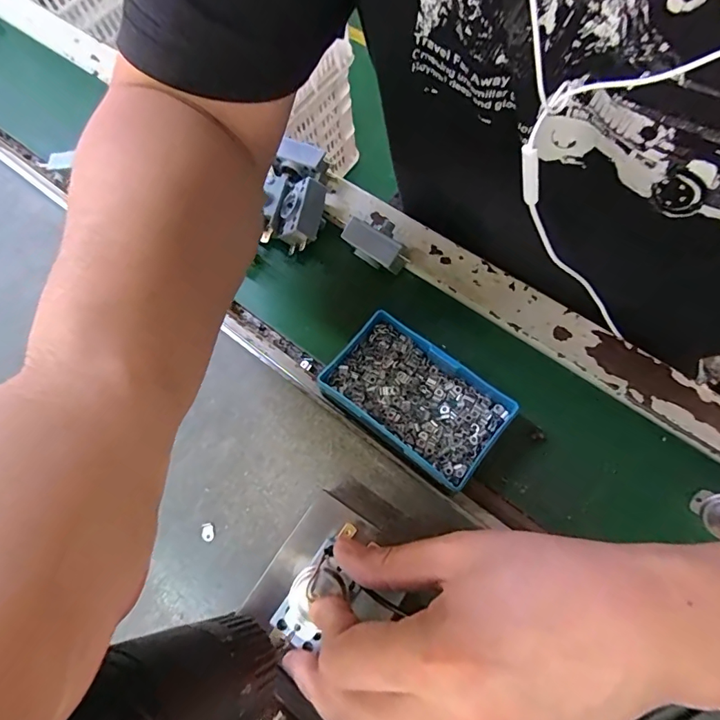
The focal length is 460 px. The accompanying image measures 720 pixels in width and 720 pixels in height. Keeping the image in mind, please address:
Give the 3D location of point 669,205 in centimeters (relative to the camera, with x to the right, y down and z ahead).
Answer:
(15.7, -7.8, 23.3)

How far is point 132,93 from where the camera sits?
0.222 metres

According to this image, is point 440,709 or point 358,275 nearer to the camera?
point 440,709

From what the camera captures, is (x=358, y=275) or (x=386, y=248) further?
(x=358, y=275)

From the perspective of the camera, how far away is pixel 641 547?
0.175 meters

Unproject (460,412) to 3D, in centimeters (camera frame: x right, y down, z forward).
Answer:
(6.8, 3.6, 31.0)

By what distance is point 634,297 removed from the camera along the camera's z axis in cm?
30.5

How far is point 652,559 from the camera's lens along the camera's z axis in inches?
6.55

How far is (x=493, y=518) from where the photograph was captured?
0.286 meters

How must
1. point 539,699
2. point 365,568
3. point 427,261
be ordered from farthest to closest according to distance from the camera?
point 427,261 → point 365,568 → point 539,699

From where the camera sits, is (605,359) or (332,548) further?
(605,359)

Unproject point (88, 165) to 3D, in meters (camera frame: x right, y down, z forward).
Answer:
(-0.112, -0.080, 0.189)

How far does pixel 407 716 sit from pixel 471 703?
26 mm

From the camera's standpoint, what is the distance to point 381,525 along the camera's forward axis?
26.4 cm

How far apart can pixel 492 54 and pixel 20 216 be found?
369mm

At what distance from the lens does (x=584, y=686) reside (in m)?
0.153

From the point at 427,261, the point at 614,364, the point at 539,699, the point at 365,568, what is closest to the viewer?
the point at 539,699

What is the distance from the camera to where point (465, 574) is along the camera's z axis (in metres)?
0.177

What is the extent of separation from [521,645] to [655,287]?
23.7cm

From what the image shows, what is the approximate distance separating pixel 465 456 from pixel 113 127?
25.9 cm

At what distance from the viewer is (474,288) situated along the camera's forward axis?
0.344 m

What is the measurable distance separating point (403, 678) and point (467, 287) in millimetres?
258

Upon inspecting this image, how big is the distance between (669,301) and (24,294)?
45.2cm
